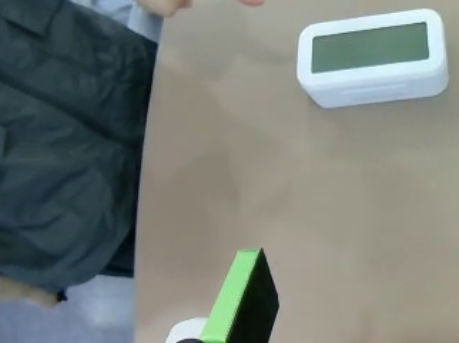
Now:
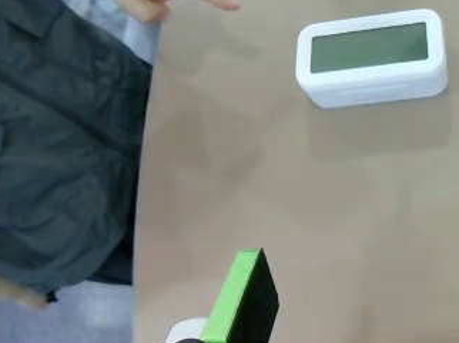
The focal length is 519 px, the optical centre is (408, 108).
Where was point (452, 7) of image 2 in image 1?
[453, 7]
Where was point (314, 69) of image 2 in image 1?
[315, 68]
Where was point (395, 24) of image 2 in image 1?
[396, 24]
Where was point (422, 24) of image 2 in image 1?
[423, 24]
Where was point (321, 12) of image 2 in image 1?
[323, 12]
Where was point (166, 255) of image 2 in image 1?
[167, 254]
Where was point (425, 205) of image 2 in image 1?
[426, 205]
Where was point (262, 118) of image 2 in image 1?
[264, 118]
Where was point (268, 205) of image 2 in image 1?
[270, 205]
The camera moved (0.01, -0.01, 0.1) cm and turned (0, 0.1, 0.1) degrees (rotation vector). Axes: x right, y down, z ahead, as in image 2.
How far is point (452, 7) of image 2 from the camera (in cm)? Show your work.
Match in image 1: (453, 7)
Lens distortion: small
Without the rotation = (453, 7) rotated by (0, -0.1, -0.1) degrees = (452, 7)
Parallax in x = 452 - 452 = 0 px, too small to triangulate
Depth ≈ 52.4 cm
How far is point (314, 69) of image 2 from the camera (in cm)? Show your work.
Match in image 1: (315, 68)
Lens distortion: small
Without the rotation = (315, 68) rotated by (0, -0.1, -0.1) degrees = (314, 68)
Parallax in y = 68 - 69 = -1 px, too small to triangulate
Depth ≈ 46.5 cm
